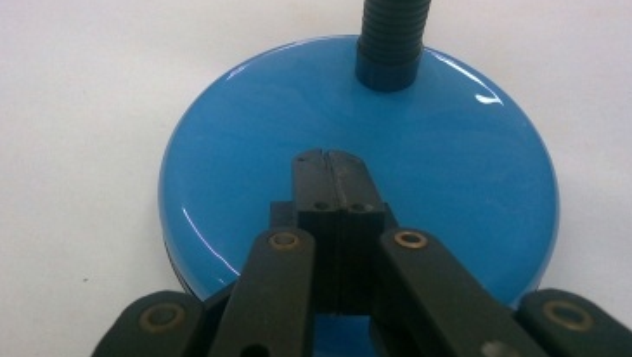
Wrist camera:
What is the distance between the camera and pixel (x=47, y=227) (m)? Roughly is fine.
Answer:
about 0.13m
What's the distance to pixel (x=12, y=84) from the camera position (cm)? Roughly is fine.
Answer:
about 18cm
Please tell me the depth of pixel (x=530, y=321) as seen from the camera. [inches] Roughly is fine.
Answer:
about 2in
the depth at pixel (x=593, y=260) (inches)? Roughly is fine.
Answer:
about 5in
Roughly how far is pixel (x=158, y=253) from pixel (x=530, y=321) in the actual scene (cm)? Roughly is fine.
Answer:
about 11cm
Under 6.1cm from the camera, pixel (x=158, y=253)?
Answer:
nope
